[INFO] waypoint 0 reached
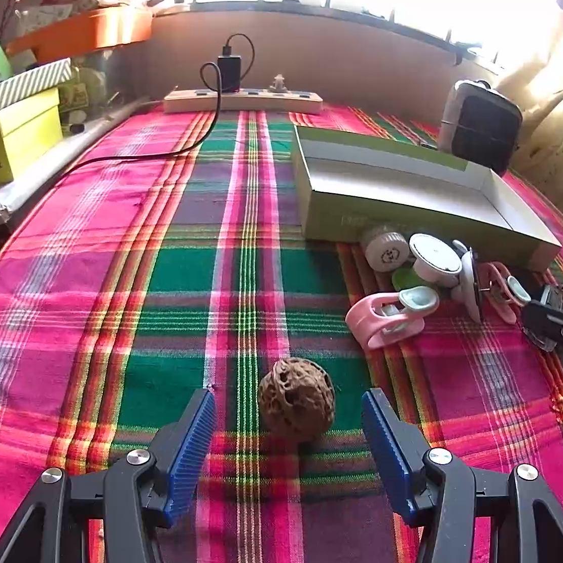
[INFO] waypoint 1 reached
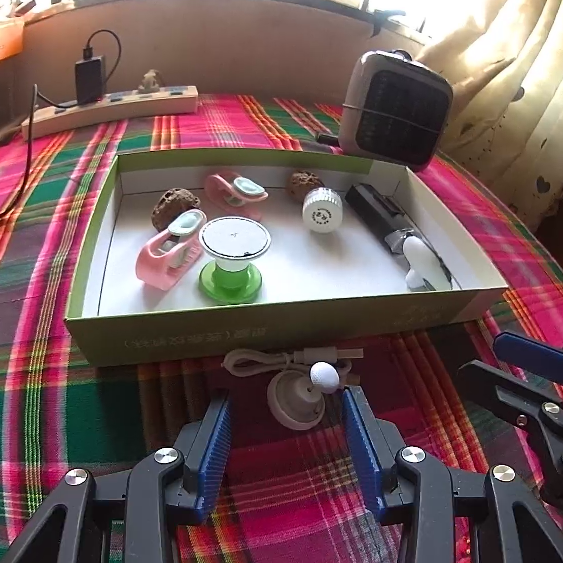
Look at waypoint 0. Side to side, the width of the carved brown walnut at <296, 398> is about 28 mm.
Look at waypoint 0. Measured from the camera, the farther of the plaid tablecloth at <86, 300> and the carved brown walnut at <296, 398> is the plaid tablecloth.
